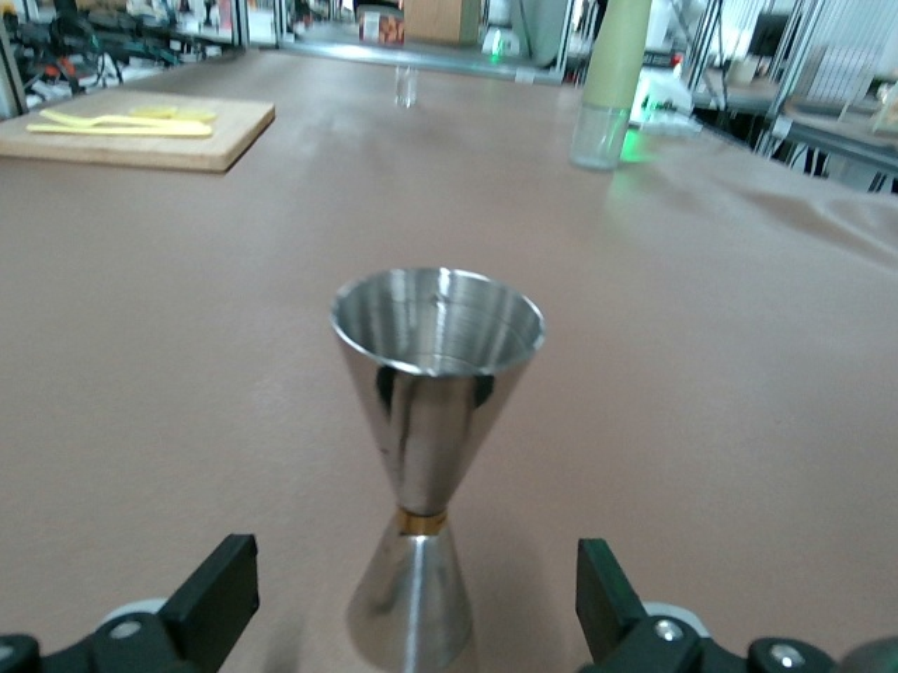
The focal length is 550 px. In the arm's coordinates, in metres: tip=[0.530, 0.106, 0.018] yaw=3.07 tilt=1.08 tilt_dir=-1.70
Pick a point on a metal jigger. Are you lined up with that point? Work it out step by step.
Metal jigger: pixel (438, 342)
Going straight down, the gripper lands at: (414, 610)
Error right in the image: about 0.001 m
Error up in the image: about 0.011 m
Image right, in the arm's axes = (cos(yaw), sin(yaw)) = (cos(3.07), sin(3.07)) = (-0.997, 0.072)
Image up, in the arm's axes = (-sin(yaw), cos(yaw)) = (-0.072, -0.997)
Move = error right * image right + error up * image up = 0.001 * (-0.997, 0.072) + 0.011 * (-0.072, -0.997) = (-0.002, -0.011) m
New position = tip + move = (0.530, 0.106) + (-0.002, -0.011) = (0.528, 0.095) m
Distance to move = sqrt((-0.002)^2 + (-0.011)^2) = 0.011 m
Lined up (within 0.02 m)? 0.011 < 0.02, so yes
